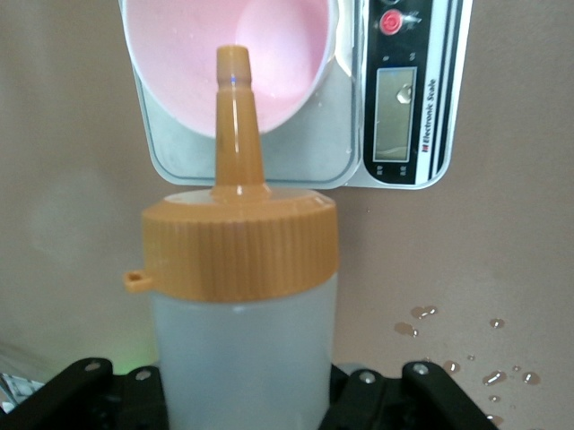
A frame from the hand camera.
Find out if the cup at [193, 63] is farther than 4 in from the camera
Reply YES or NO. YES
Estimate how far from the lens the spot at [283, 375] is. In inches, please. 3.5
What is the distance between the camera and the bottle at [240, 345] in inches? 3.3
